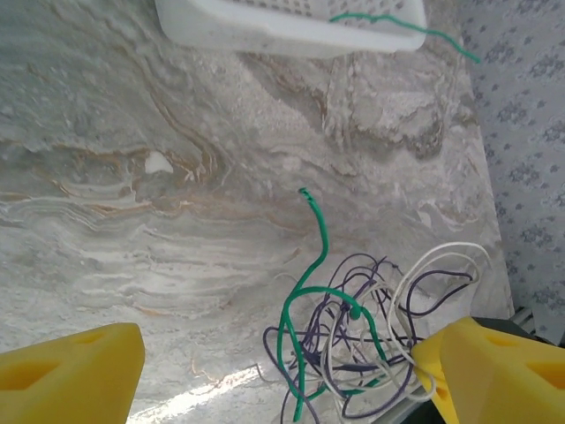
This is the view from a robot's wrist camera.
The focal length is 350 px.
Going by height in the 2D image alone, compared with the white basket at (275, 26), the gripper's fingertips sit lower.
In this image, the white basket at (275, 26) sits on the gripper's left.
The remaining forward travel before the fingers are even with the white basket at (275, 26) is 7.2 inches.
